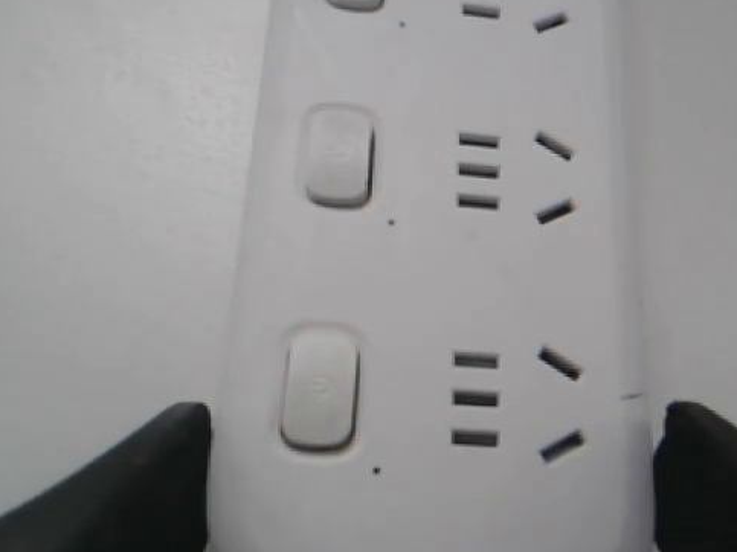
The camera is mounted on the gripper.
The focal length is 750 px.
how far from the power strip at (432, 455) are the gripper tips right now
Use centimetres. -> 0.9
